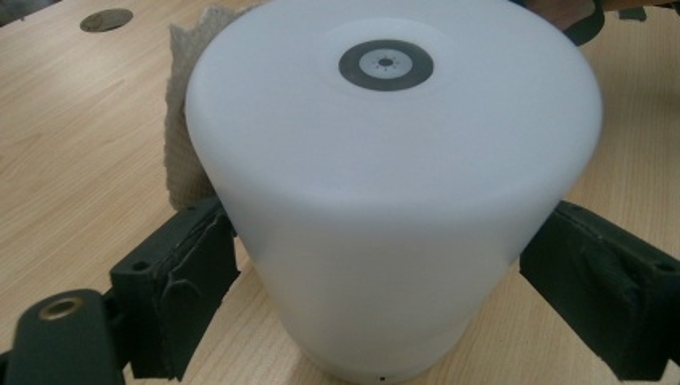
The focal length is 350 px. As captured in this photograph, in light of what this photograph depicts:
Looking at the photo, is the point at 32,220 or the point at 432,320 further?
the point at 32,220

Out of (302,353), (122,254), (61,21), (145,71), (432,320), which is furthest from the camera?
(61,21)

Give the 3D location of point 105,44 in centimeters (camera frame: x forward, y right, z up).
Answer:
(31.8, -21.7, 13.7)

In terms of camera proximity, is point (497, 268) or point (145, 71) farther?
point (145, 71)

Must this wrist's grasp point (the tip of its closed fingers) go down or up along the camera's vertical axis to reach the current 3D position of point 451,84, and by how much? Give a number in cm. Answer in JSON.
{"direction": "up", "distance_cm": 2.7}

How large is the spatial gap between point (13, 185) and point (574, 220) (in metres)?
0.29

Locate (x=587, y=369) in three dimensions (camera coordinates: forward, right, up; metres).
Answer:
(0.143, 0.102, -0.073)

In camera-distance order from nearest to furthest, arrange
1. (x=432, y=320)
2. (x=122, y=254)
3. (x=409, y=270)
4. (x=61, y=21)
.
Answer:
(x=409, y=270) < (x=432, y=320) < (x=122, y=254) < (x=61, y=21)

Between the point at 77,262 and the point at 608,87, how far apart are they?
14.40 inches

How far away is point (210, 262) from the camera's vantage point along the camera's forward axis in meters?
0.08

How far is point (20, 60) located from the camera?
305 millimetres

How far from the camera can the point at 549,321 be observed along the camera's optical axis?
0.15 metres

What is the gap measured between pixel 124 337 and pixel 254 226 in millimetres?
33

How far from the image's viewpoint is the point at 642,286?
63 mm

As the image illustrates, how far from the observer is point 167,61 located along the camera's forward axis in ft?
0.97

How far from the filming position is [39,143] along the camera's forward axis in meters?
0.24

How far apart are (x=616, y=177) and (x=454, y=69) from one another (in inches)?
7.88

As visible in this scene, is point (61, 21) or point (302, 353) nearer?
point (302, 353)

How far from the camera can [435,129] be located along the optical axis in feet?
0.19

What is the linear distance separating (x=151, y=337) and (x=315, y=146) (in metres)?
0.05

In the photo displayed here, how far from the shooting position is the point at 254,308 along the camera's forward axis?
0.535 feet

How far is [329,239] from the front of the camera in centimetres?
5.3

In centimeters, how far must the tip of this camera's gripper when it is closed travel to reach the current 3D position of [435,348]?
4.4

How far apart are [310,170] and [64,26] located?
425 millimetres

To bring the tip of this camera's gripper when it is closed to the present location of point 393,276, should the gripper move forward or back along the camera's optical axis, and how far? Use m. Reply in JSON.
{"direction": "back", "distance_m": 0.043}

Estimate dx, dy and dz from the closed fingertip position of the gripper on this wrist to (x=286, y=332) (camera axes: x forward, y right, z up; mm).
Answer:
(42, -34, -55)

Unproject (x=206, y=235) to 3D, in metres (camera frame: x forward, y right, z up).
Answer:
(0.077, -0.030, -0.009)
